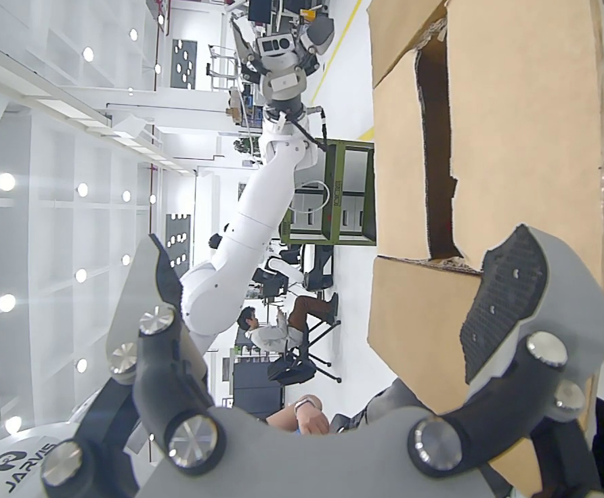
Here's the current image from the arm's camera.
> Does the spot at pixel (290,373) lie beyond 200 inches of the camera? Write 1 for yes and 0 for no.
0
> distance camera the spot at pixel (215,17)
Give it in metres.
That's 5.943 metres.
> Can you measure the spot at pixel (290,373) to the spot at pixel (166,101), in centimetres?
They're about 486.4 centimetres apart.
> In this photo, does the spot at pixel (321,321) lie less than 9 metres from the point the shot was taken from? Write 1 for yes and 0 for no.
1
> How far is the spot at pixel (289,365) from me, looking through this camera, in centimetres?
Roughly 361.5 centimetres from the viewpoint.
